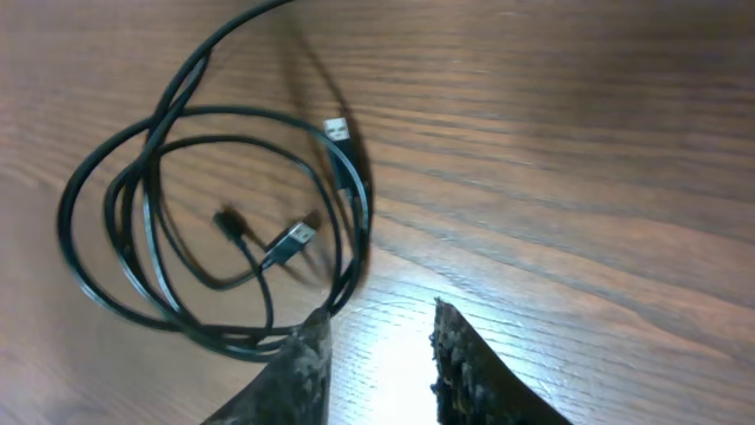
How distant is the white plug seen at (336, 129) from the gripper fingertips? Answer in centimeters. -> The white plug seen at (336, 129) is 15.4 centimeters away.
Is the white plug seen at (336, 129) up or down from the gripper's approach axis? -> In the gripper's frame, the vertical direction toward the white plug seen at (336, 129) is up.
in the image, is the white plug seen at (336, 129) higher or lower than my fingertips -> The white plug seen at (336, 129) is higher in the image.
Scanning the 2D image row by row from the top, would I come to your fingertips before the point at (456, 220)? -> No.
